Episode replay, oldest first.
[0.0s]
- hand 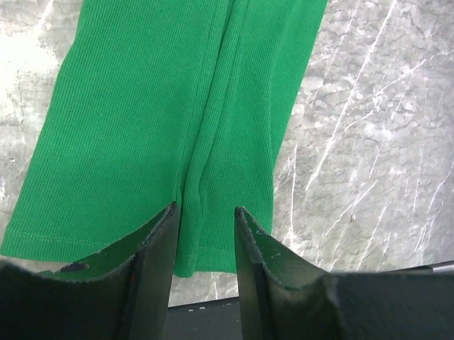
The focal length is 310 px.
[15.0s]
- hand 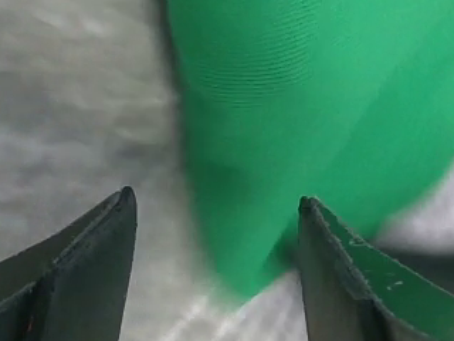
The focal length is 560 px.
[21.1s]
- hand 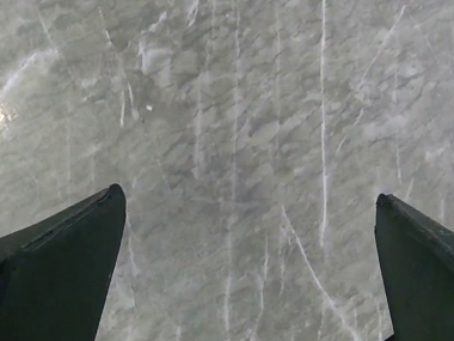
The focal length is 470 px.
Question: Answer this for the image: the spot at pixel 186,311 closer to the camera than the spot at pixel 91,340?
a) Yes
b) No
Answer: b

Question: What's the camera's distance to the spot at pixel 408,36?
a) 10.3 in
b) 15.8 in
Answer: b

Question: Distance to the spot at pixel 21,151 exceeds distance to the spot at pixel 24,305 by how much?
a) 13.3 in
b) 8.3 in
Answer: b

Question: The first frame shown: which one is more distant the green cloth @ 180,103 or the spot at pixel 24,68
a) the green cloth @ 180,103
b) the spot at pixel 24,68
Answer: a

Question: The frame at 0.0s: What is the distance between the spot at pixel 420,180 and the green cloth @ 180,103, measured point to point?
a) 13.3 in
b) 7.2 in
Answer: a

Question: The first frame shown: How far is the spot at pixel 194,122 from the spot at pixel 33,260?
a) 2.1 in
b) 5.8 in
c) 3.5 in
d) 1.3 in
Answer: b

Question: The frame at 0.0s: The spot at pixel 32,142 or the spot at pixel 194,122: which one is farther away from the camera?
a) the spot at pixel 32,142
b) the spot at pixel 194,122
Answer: b

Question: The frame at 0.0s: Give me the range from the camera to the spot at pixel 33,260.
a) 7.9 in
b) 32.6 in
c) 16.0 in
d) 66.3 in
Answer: a

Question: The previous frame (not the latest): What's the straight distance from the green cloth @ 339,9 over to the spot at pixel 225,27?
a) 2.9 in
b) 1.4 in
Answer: b

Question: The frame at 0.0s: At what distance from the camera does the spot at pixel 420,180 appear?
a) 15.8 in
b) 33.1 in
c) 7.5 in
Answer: a

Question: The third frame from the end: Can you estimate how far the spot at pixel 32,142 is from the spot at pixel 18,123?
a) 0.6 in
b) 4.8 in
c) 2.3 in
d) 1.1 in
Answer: a

